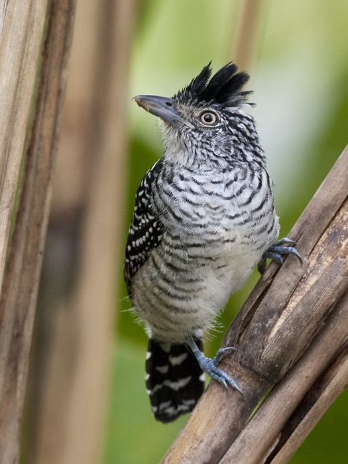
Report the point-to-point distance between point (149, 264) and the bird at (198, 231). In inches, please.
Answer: 1.5 inches
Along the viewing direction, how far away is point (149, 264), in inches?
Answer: 13.7 inches
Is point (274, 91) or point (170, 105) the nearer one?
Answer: Point (170, 105)
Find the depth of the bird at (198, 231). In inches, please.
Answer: 12.5 inches
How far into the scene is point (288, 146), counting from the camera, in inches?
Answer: 15.0 inches
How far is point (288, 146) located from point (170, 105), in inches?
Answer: 2.7 inches
